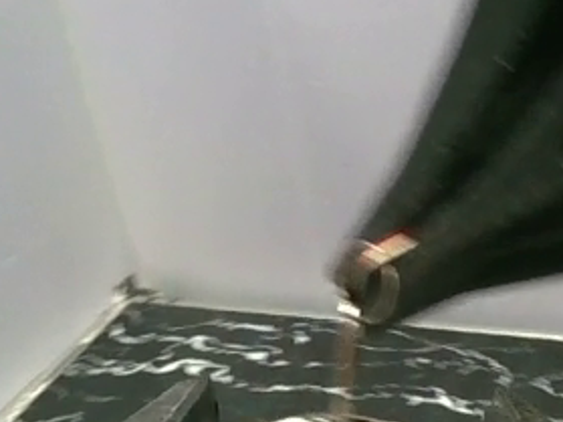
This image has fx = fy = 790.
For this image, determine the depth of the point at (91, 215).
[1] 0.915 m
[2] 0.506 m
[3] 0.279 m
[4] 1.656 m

1

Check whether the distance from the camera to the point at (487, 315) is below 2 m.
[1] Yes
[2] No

1

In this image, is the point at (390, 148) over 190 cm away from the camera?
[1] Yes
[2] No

2

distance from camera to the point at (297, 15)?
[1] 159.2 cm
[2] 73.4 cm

2

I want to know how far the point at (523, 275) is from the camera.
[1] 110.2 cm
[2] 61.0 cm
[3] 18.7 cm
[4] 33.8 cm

3

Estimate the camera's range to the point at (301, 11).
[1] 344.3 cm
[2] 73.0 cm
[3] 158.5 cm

2

